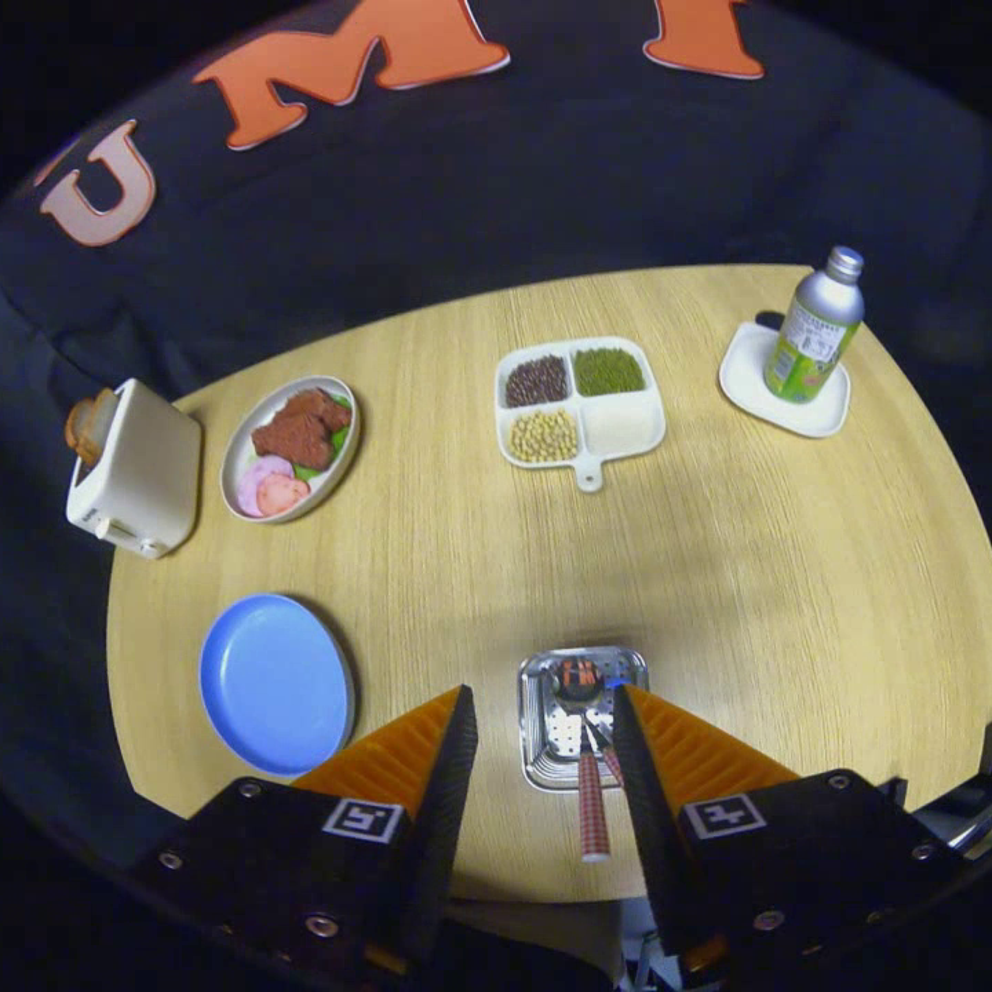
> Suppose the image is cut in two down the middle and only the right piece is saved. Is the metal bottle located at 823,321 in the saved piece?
yes
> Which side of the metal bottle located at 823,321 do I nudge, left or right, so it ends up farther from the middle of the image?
left
